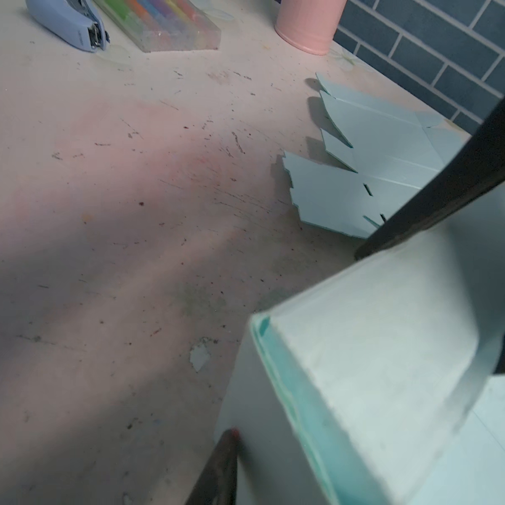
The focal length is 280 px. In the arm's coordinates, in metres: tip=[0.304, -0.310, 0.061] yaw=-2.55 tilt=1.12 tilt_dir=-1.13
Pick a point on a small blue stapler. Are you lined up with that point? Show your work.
Small blue stapler: pixel (70, 18)
Spot straight below the gripper: (271, 440)
Offset right in the image: about -0.174 m
Offset up in the image: about 0.301 m
Image right, in the arm's axes = (cos(yaw), sin(yaw)) = (cos(-2.55), sin(-2.55)) = (-0.830, -0.558)
Image up, in the arm's axes = (-sin(yaw), cos(yaw)) = (0.558, -0.830)
Move = offset right * image right + offset up * image up = -0.174 * (-0.830, -0.558) + 0.301 * (0.558, -0.830) = (0.312, -0.153) m
Goal = tip + move = (0.304, -0.310) + (0.312, -0.153) = (0.616, -0.463) m
Distance to move = sqrt(0.312^2 + (-0.153)^2) = 0.347 m
Lined up (within 0.02 m)? 0.347 >= 0.02, so no
